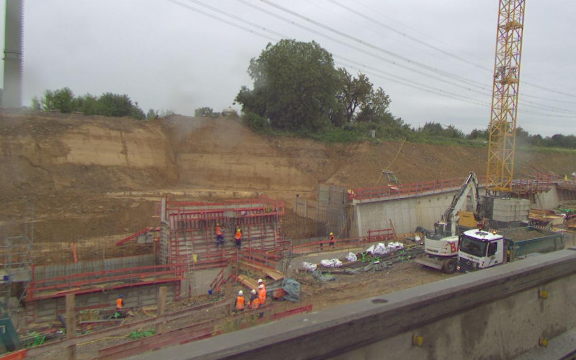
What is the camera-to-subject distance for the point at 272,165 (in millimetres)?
65749

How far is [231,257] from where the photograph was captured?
38.8 meters

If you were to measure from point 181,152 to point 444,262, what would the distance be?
42.6 m

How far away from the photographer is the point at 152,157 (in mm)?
61046

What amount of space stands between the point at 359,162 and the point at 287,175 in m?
10.3

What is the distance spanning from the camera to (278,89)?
7222 centimetres

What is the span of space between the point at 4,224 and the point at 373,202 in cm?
3407

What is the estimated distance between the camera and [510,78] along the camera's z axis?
44492mm

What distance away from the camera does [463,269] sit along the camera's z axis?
32.6 meters

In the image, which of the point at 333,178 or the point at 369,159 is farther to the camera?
the point at 369,159

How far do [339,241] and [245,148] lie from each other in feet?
77.5

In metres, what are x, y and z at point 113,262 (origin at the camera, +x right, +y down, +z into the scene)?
(-12.97, 5.91, 36.91)

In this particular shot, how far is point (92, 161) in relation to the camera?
184 feet

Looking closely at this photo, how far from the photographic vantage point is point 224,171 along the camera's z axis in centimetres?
6502

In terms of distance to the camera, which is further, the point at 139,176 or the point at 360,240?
the point at 139,176

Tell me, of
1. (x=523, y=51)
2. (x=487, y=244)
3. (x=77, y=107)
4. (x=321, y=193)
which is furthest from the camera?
(x=77, y=107)

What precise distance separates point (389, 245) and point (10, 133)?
139ft

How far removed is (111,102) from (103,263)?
163ft

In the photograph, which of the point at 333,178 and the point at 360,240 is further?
the point at 333,178

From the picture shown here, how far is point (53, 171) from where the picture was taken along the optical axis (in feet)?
173

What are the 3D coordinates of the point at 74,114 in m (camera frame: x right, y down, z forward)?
(-26.80, -7.99, 61.78)

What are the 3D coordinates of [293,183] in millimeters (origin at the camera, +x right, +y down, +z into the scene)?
(793, 382, 63879)

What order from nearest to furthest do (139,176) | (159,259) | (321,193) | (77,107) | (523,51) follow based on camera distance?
(159,259) < (523,51) < (321,193) < (139,176) < (77,107)
